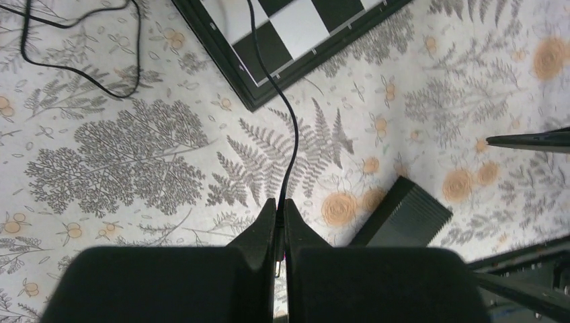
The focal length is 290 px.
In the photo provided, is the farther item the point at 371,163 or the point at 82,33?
the point at 371,163

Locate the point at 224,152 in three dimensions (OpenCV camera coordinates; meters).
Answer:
(-0.058, -0.011, 0.271)

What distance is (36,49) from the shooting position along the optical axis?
8.79 inches

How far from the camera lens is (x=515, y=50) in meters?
0.31

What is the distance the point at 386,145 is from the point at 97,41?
28.0 cm

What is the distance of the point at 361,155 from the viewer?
30.1cm

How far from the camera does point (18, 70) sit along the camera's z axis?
0.736ft

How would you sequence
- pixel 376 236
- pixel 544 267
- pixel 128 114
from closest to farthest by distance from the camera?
pixel 128 114, pixel 376 236, pixel 544 267

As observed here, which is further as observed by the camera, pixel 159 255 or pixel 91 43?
pixel 91 43

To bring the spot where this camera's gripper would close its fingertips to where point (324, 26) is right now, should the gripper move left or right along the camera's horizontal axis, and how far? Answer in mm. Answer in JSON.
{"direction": "right", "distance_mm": 33}

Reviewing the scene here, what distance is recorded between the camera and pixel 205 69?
25.2cm

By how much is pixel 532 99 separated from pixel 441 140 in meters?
0.12

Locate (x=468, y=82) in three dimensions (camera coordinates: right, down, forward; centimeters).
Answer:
(19.6, -8.8, 30.7)

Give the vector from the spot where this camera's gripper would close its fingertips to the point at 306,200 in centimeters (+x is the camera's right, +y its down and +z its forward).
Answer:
(2.3, 1.9, 15.1)

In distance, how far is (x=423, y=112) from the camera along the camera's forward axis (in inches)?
11.99

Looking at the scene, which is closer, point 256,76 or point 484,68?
point 256,76

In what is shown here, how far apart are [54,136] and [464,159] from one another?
0.41 m

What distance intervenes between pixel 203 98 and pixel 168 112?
0.108ft

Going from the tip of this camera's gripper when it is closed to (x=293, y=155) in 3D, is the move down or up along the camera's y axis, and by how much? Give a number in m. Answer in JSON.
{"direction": "up", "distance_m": 0.027}

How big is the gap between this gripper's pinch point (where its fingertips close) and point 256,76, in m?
0.12

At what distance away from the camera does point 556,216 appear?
0.38m

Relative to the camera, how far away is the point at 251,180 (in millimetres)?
283

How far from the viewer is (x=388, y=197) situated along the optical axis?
31.1cm

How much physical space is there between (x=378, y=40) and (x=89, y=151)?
282 millimetres

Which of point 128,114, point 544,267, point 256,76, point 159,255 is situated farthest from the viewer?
point 544,267

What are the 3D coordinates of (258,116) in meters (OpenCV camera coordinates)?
(-0.026, -0.045, 0.270)

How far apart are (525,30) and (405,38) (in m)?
0.14
